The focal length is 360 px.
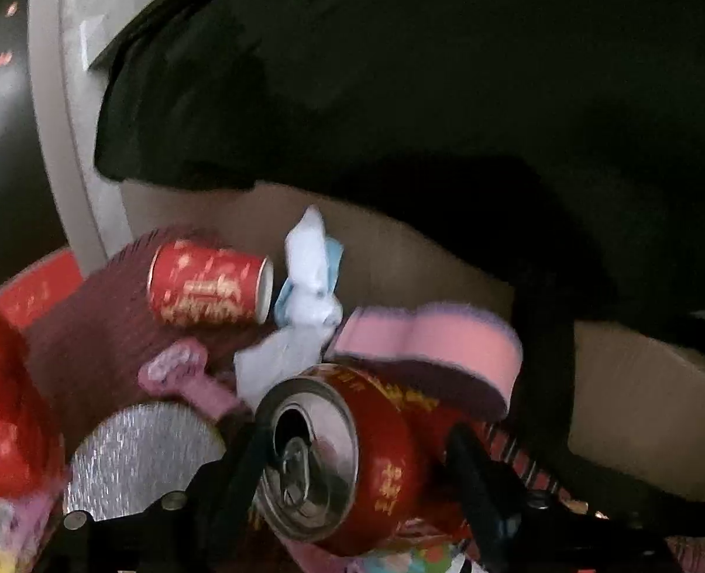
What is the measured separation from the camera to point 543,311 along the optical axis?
14.0 centimetres

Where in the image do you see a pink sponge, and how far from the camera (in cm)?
(429,344), 14.2 cm

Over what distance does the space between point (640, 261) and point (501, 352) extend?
69 millimetres

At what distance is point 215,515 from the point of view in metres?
0.06

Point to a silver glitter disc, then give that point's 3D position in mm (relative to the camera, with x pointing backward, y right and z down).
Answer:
(143, 461), at (-152, -113, 89)

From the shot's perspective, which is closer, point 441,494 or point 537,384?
point 441,494

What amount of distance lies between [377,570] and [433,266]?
146 mm

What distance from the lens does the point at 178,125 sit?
25.2cm

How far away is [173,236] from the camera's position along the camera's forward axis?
1.117 ft

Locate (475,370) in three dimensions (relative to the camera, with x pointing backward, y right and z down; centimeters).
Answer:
(-13.1, 4.8, 3.1)

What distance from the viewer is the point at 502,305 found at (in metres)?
0.16

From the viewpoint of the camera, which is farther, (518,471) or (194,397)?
(194,397)

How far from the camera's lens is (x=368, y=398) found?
101mm

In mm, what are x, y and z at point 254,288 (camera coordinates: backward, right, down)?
(-238, -66, 0)

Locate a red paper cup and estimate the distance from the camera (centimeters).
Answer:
(207, 291), 23.4 centimeters

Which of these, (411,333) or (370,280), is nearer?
(411,333)

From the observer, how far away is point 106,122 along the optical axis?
318 mm

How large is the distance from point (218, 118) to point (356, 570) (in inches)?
10.93

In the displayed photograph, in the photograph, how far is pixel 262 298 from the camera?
247 millimetres

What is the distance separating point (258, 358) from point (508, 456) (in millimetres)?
158

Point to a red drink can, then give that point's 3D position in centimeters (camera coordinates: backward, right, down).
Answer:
(382,467), at (-8.8, 0.8, 4.8)
